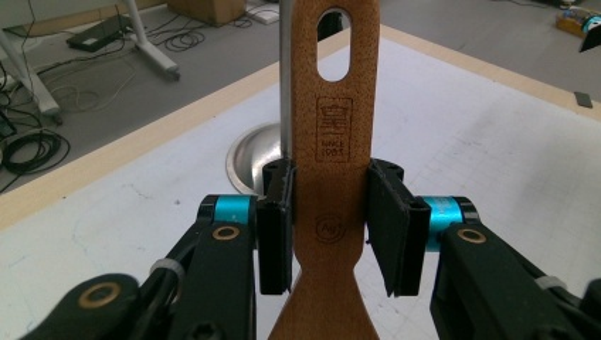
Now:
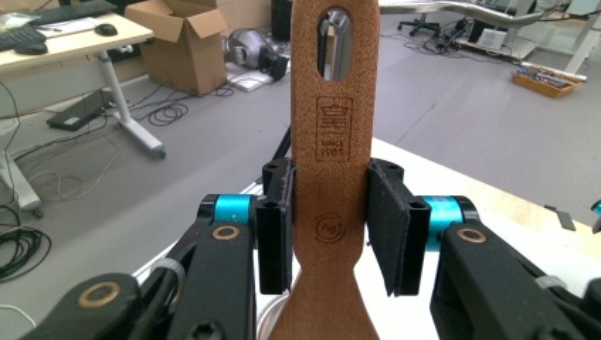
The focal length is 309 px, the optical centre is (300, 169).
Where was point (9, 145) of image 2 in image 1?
[31, 60]
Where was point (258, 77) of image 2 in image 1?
[278, 10]
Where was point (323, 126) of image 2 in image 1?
moved
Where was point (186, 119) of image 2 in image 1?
[202, 47]
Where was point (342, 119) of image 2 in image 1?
moved
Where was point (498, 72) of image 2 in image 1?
[540, 17]
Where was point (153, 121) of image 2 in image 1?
[170, 46]
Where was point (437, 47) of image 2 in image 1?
out of view
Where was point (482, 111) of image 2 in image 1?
[515, 54]
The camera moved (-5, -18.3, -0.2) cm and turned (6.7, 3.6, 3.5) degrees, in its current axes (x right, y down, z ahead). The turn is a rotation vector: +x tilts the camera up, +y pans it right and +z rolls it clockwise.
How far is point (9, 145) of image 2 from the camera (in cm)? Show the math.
Same point in image 1: (31, 60)
Lens distortion: small
Without the rotation = (31, 60) rotated by (-6.7, -3.6, -3.5) degrees = (-1, 111)
Disparity in y = 111 - 145 = -34 px
Pixels from centre = 111 - 169 = -58 px
Depth = (focal length × move down - pixels from centre × move ahead) / disparity = (309 × (-18.3) - (-58) × (-0.2)) / (-34) = (-5654.7 - 11.6) / (-34) = -5666.3 / (-34) = 166.7 cm
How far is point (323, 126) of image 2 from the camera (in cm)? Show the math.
Same point in image 1: it moved, so can't triangulate
Estimated depth ≈ 8.8 cm
